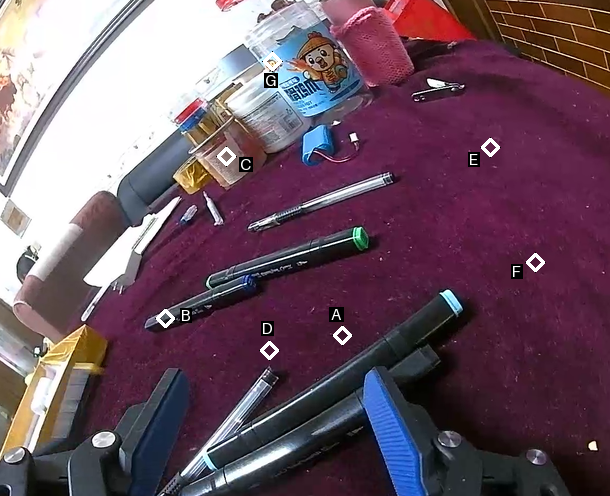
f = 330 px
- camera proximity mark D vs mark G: Mark D
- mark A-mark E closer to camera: Mark A
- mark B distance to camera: 280 mm
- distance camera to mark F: 129 mm
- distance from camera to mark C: 433 mm
